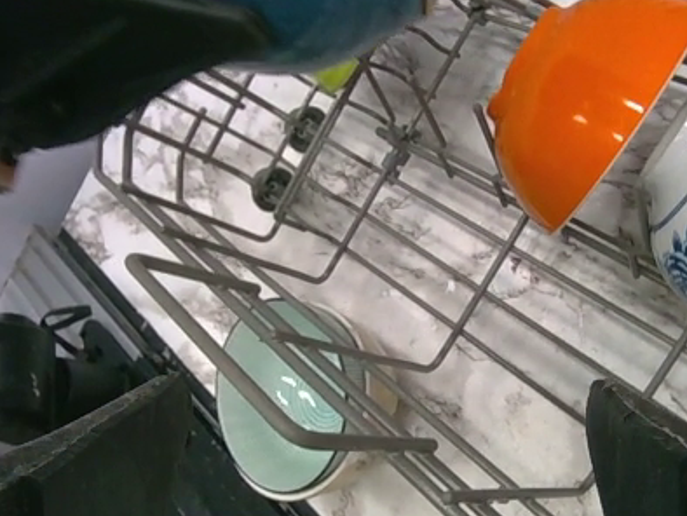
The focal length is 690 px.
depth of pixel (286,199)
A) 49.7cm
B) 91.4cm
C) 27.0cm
A

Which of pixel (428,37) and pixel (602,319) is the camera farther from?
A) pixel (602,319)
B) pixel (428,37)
B

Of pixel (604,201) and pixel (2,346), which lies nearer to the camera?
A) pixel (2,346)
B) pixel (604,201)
B

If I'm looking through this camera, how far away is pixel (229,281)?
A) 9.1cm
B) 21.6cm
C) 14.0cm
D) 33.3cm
D

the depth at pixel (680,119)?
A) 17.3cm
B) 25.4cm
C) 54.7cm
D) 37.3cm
B

